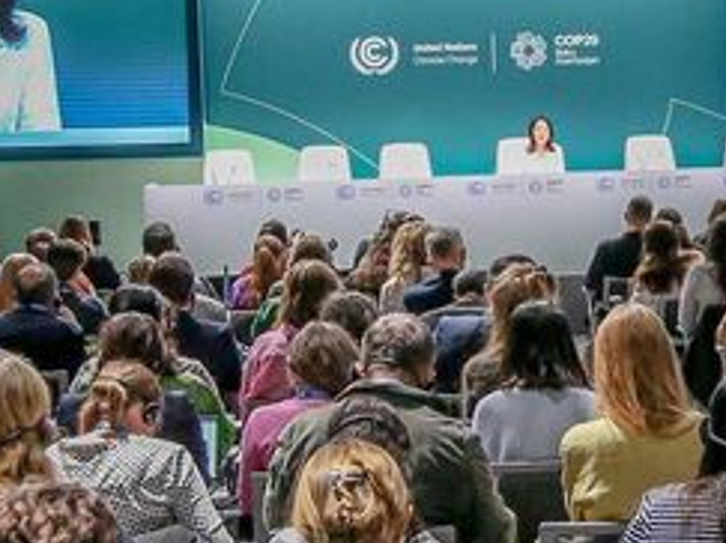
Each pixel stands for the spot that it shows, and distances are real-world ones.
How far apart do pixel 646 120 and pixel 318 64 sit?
2.47 m

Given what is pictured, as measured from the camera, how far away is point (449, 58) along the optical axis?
720 inches

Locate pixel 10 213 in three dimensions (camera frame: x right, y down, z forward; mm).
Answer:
(-2426, -399, 17546)

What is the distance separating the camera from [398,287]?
8821 mm

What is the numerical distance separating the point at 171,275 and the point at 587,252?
25.4 feet

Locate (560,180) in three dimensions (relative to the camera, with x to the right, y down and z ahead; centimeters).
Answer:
(122, -56, 1532)

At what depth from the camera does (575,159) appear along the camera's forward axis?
60.7ft

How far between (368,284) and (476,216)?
19.5 ft

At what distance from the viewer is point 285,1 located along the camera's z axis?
1814 cm

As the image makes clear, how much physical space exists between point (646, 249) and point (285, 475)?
402 cm

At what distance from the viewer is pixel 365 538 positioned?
3762 millimetres

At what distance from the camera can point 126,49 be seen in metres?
17.2

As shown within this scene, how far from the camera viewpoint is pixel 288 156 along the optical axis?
1832 centimetres

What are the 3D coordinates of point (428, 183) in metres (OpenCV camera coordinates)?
(0.41, -0.54, 15.25)

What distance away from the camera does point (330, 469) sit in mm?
3843

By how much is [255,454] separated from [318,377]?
0.26 m

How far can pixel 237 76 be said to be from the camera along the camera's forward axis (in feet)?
59.7
